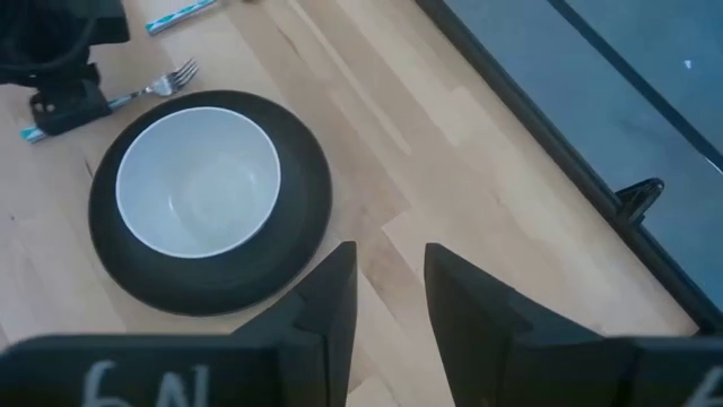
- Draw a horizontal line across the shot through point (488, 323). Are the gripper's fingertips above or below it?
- Above.
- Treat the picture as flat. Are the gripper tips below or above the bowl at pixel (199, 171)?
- Below.
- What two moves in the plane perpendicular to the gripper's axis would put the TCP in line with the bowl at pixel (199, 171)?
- Left by 18.8 cm, then down by 5.3 cm.
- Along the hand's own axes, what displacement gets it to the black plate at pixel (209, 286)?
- Left by 15.9 cm, then down by 14.7 cm, then forward by 21.0 cm.
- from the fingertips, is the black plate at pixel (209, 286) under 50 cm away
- Yes.
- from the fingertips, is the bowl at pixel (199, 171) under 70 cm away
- Yes.
